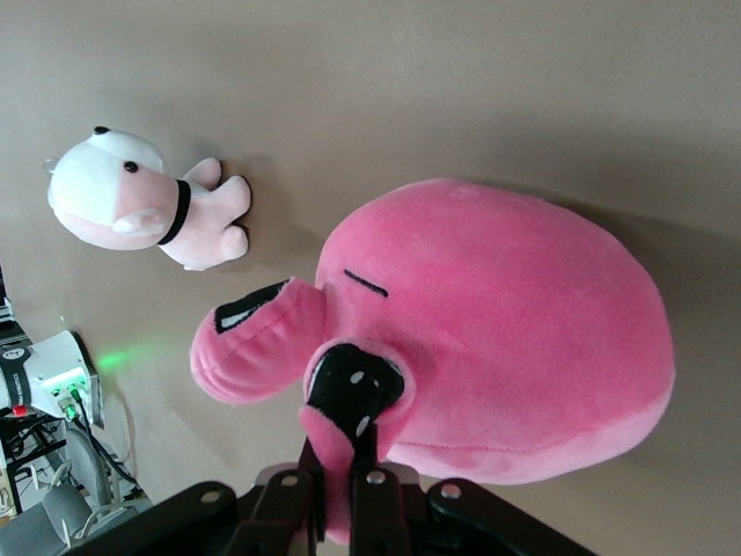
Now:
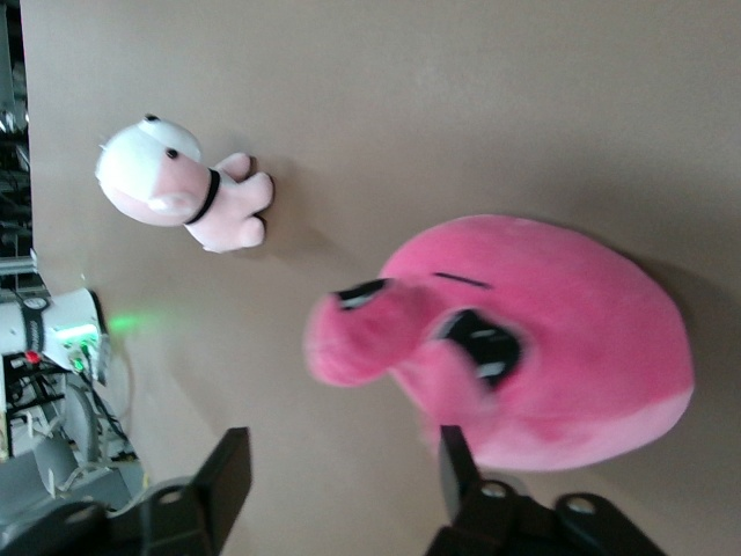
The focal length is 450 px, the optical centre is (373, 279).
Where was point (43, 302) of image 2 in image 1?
[22, 352]
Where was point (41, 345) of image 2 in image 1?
[27, 398]
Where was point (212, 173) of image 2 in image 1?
[180, 183]
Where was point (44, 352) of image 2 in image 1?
[32, 404]
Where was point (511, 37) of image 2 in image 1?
out of view
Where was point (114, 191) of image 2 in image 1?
[71, 219]
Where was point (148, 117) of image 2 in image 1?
[97, 129]
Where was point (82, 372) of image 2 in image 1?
[76, 418]
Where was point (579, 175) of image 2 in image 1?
[605, 118]
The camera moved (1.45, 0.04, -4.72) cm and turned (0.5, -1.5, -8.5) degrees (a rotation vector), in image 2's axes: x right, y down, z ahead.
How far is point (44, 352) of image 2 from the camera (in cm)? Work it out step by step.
Same point in image 1: (32, 404)
Lens distortion: small
Corrected for the turn = (32, 404) rotated by (-0.5, 1.5, 8.5) degrees = (35, 356)
Disparity in x = 35 − 44 = -9 px, too small to triangulate
Depth by eye ≈ 103.5 cm
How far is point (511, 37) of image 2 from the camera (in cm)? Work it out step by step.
Same point in image 1: out of view, so can't triangulate
Depth by eye ≈ 32.6 cm
